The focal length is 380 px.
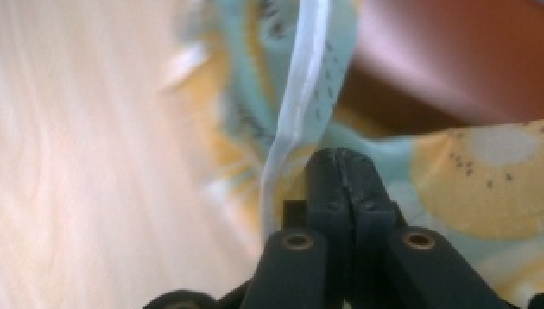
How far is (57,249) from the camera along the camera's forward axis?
15.8 cm

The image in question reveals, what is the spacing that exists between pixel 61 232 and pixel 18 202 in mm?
25

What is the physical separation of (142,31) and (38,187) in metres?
0.080

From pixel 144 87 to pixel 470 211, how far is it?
5.39 inches

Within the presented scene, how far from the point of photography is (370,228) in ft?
0.249

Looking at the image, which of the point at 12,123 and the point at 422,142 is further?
the point at 12,123

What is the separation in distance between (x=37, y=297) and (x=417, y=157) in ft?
0.511

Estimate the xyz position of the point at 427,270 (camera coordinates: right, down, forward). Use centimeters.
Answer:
(2.6, 1.9, 6.0)

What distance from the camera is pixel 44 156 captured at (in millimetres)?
168

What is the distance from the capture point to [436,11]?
5.70 inches

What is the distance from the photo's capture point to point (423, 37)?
5.61 inches

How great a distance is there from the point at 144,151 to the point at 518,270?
0.464 ft

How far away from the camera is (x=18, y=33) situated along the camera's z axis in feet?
0.601

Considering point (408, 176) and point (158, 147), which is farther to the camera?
point (158, 147)

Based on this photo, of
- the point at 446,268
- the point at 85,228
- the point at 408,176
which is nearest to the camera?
the point at 446,268

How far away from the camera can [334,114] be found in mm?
138

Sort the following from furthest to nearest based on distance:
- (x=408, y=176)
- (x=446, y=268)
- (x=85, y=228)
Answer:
(x=85, y=228)
(x=408, y=176)
(x=446, y=268)

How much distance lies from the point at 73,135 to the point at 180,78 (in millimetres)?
52

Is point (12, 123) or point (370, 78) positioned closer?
point (370, 78)

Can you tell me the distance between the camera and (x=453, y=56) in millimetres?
138

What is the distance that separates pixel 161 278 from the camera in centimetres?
14.8

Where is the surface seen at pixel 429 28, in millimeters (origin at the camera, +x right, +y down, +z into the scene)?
(62, -50, 143)

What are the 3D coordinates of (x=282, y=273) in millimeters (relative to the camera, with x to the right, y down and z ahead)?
(2, 20, 62)
